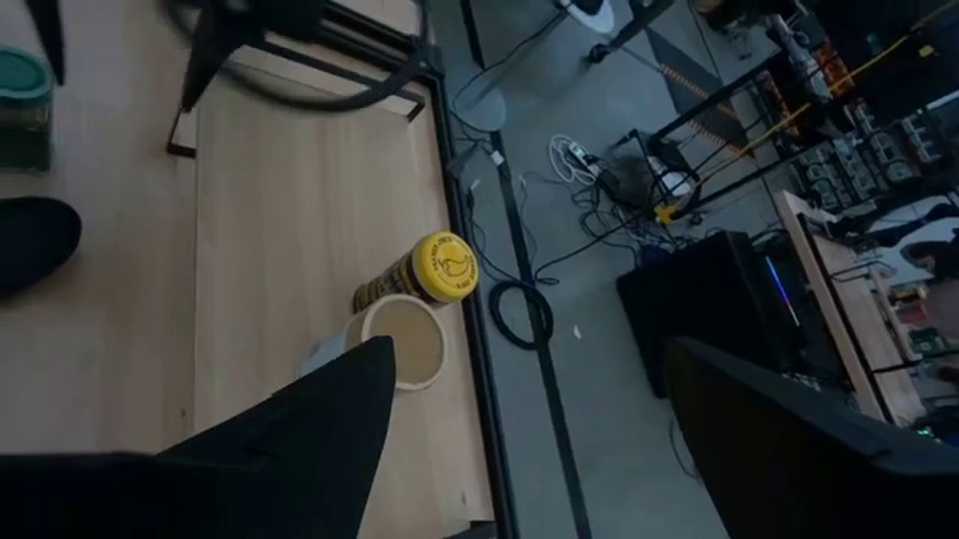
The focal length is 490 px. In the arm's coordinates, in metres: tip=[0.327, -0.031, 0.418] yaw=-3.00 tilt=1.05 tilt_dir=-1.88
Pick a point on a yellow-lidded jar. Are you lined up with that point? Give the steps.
Yellow-lidded jar: pixel (435, 274)
Spot straight below the gripper: (181, 503)
Gap right in the picture: about 0.076 m
Gap up in the picture: about 0.127 m
Picture right, in the arm's axes = (cos(yaw), sin(yaw)) = (cos(-3.00), sin(-3.00)) = (-0.990, -0.141)
Picture up, in the arm's axes = (-sin(yaw), cos(yaw)) = (0.141, -0.990)
Move = gap right * picture right + gap up * picture up = 0.076 * (-0.990, -0.141) + 0.127 * (0.141, -0.990) = (-0.057, -0.136) m
Target = tip + move = (0.327, -0.031) + (-0.057, -0.136) = (0.270, -0.167) m
Length of the move = sqrt((-0.057)^2 + (-0.136)^2) = 0.147 m
Lined up (within 0.02 m)? 0.147 >= 0.02, so no
